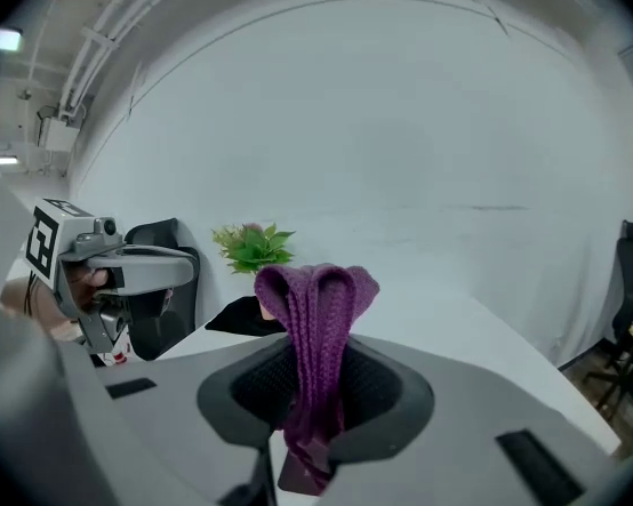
the surface at (240, 251) z-depth (centimeters) = 42
3D distance between the surface at (246, 253) and the surface at (299, 173) (centimeters) = 32
viewer distance to the surface at (299, 173) (centimeters) = 54
nearer to lens (the surface at (227, 186) / the surface at (246, 253)) = surface at (246, 253)
